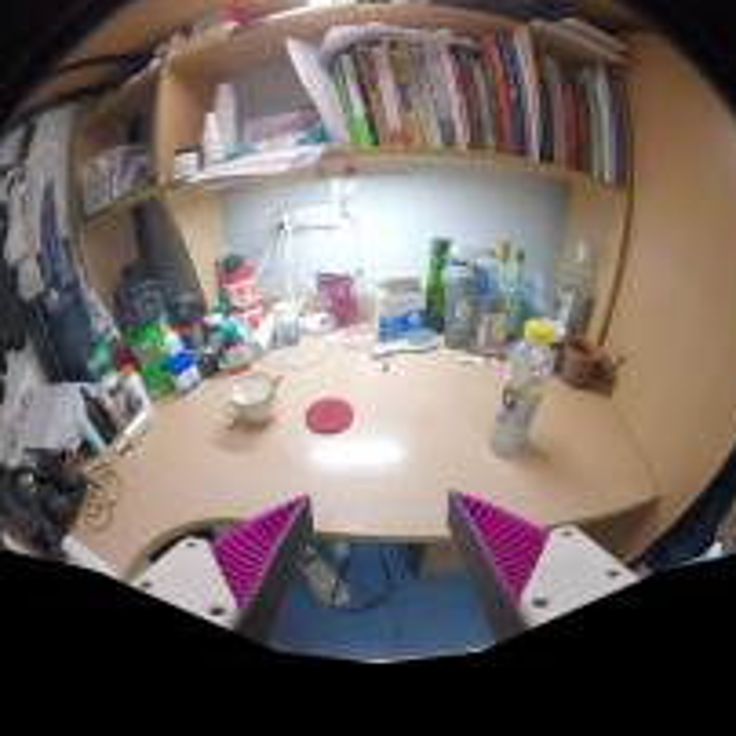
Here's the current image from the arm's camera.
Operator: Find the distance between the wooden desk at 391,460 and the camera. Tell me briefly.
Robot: It's 19.9 in away.
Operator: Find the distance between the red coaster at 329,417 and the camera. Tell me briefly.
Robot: It's 23.4 in away.
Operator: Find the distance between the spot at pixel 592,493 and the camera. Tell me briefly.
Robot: It's 15.7 in away.
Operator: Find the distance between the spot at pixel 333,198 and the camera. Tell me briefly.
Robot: It's 32.7 in away.
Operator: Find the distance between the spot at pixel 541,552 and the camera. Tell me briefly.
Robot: It's 3.1 in away.
